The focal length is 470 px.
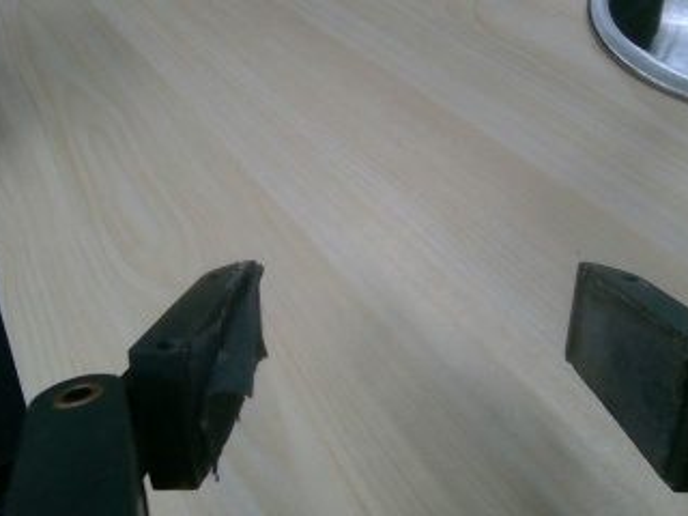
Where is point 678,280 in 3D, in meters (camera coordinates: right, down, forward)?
(0.099, 0.007, 0.133)

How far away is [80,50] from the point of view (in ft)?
0.942

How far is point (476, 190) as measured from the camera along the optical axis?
16.7cm

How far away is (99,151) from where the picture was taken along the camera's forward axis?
22.9cm

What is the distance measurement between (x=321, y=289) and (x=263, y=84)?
12.1cm

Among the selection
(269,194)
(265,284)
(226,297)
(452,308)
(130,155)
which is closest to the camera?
(226,297)

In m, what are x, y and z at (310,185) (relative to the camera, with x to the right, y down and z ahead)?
(-0.013, -0.028, 0.186)

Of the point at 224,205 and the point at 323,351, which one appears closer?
the point at 323,351

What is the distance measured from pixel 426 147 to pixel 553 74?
0.064 meters

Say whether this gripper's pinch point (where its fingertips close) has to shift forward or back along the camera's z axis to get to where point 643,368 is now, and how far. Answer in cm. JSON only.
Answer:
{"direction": "back", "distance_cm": 3.8}

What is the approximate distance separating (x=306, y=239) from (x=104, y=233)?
0.089m

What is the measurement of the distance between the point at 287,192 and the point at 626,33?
6.10 inches

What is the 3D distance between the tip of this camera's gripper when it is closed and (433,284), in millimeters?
41

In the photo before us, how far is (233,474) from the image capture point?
134mm

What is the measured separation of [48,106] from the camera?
26.1 centimetres

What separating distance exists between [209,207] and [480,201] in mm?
107

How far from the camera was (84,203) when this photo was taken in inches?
8.32

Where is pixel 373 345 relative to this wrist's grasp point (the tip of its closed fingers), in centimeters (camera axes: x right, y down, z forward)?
(-0.6, 2.0, 3.3)

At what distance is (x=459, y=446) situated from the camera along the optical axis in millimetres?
123

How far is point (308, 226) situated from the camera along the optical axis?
0.576ft

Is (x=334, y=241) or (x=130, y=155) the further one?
(x=130, y=155)

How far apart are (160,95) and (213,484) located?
192 millimetres

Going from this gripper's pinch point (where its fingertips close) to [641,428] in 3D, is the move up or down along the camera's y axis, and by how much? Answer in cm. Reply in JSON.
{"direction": "down", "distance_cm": 2.2}

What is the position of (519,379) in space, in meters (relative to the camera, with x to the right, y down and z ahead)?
(0.049, 0.034, 0.129)

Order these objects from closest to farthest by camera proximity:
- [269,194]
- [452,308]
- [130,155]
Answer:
1. [452,308]
2. [269,194]
3. [130,155]

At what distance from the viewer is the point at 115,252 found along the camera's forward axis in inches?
7.53

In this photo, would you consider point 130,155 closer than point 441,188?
No
